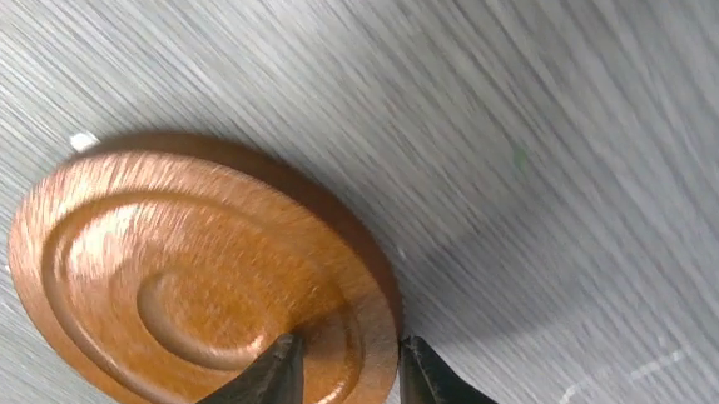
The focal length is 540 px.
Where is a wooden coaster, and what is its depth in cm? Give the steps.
Location: (188, 254)
Edge pixels: (9, 252), (400, 313)
Span in pixels = sqrt((400 - 9)^2 + (313 - 252)^2) = 396 px
Real span: about 10.7 cm
Depth = focal length * real span / span in pixels = 540 * 10.7 / 396 = 14.6 cm
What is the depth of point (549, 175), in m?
0.11
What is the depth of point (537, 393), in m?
0.16
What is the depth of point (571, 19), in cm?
9.3
